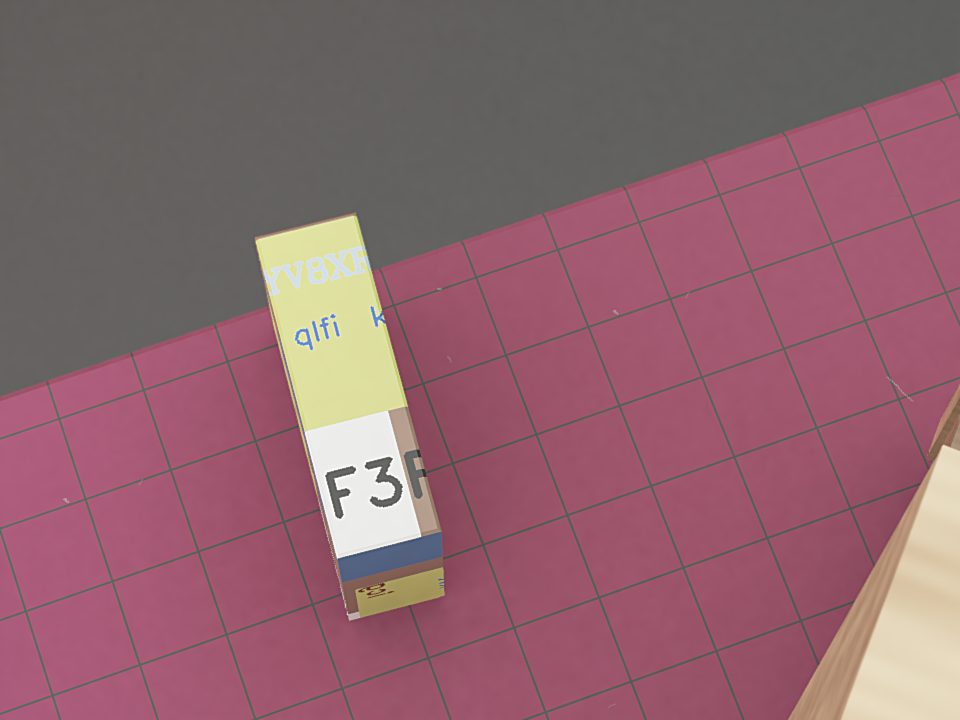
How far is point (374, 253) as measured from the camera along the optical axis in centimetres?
178.1

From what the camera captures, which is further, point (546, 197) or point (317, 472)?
point (546, 197)

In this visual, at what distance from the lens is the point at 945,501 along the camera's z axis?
299 millimetres

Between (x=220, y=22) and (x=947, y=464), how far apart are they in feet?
5.135

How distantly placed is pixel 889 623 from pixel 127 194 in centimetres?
152.9

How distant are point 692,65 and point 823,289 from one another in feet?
3.479

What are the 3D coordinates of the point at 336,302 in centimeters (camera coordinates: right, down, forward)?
(-3.6, -1.5, 70.2)

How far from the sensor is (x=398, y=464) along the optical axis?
0.689m

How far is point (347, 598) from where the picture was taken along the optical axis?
0.723 m

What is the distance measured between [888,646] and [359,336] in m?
0.413

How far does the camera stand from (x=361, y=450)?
0.690 m

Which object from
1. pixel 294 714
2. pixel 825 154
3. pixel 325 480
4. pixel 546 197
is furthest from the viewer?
pixel 546 197

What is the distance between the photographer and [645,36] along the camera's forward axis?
182.9cm

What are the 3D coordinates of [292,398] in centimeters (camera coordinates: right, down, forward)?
(-5.2, 1.1, 76.1)

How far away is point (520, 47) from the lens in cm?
182.7

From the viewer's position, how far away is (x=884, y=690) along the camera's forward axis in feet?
0.961

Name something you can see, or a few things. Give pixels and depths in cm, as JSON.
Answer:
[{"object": "box", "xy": [353, 416], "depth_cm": 69.3}]

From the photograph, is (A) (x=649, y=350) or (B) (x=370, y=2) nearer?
(A) (x=649, y=350)
